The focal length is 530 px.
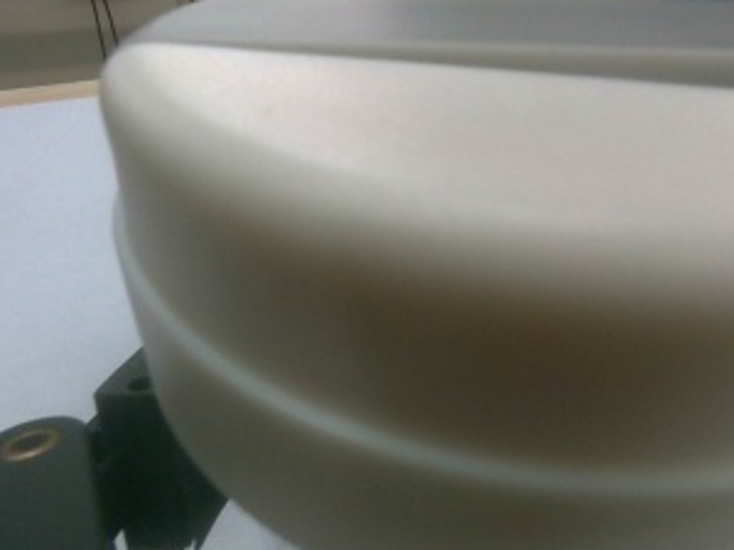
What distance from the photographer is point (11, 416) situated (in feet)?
0.538

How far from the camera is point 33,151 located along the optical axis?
0.289m

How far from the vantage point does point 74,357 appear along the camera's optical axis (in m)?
0.181

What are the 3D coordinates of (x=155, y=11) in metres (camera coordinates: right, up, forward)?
(-0.495, 0.624, 1.303)

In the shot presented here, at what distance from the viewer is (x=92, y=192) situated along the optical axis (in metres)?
0.260

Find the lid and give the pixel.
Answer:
(506, 266)

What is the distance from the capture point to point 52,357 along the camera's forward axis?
0.595 ft

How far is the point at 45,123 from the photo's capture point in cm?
31.4

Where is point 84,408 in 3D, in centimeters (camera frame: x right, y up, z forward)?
(-8.4, -4.0, 16.5)

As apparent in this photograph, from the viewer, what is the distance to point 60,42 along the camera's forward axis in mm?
1231

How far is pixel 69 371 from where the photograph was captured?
6.95 inches

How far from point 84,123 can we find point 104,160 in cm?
5.0
